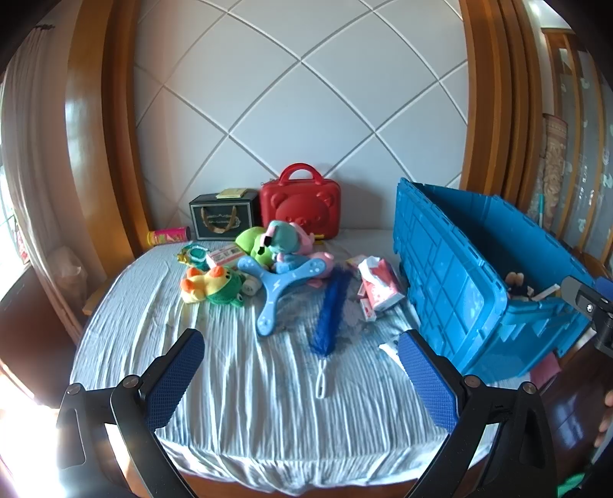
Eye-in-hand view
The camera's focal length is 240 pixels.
[INFO] more distant of the three-armed blue toy located at (280, 284) / the red bear case located at (301, 207): the red bear case
[INFO] deeper object, the bed located at (268, 402) vs the blue duster located at (330, 310): the blue duster
[INFO] which nearer the yellow-and-green plush located at (211, 285) or the point at (174, 239): the yellow-and-green plush located at (211, 285)
